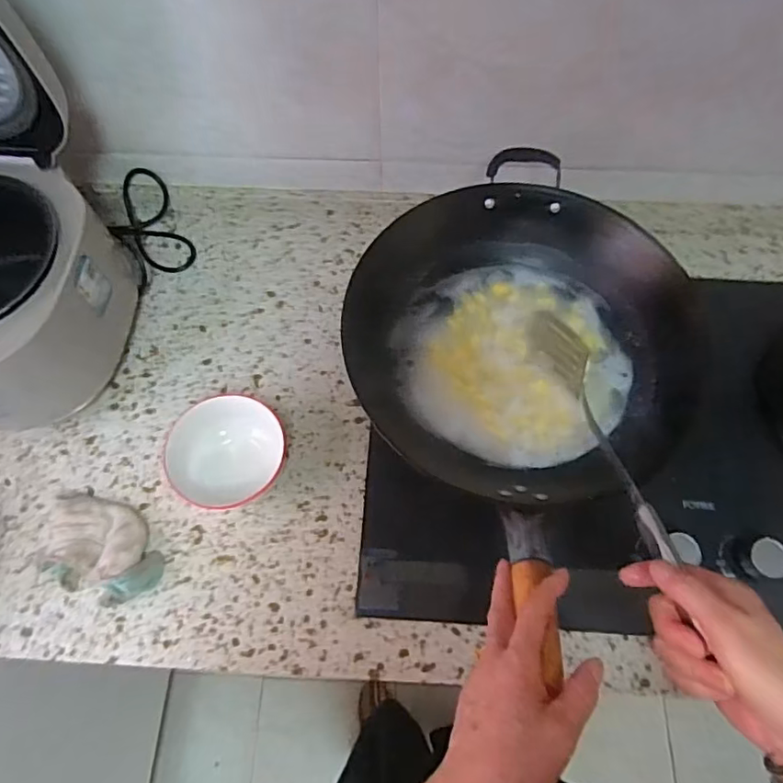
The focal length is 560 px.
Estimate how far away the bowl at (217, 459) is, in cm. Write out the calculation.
Edges: (162, 452), (286, 452)
True size ~ 14.0 cm
Size in the image = 286 - 162 = 124 px
Depth = focal length * true size / size in the image = 560 * 14.0 / 124 = 63.2 cm
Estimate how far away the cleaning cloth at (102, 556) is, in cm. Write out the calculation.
Edges: (40, 557), (164, 557)
True size ~ 13.3 cm
Size in the image = 164 - 40 = 124 px
Depth = focal length * true size / size in the image = 560 * 13.3 / 124 = 60.1 cm
